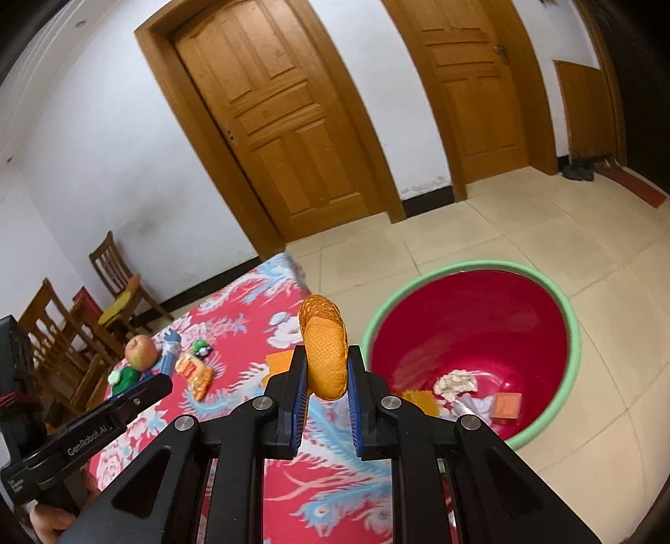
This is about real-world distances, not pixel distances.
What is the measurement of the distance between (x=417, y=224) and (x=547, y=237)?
2.506 feet

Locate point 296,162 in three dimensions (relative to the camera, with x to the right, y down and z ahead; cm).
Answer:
(-21.3, -81.2, 155.8)

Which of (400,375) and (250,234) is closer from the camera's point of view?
(400,375)

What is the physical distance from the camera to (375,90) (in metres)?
1.058

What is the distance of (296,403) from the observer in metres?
0.077

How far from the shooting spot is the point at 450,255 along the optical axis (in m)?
1.126

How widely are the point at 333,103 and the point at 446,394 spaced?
157.1 centimetres

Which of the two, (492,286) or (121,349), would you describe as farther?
(121,349)

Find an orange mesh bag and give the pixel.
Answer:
(324, 355)

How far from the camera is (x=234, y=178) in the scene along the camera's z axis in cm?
148.0

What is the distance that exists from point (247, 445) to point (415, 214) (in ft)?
5.354

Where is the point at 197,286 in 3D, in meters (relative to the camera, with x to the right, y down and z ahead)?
(-1.035, -0.002, 1.849)

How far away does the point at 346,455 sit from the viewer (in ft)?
0.573

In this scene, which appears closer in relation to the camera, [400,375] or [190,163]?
[400,375]

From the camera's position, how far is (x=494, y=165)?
1454 millimetres

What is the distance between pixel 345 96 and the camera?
1085 mm

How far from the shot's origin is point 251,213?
1.592 m

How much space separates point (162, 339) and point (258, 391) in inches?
13.89
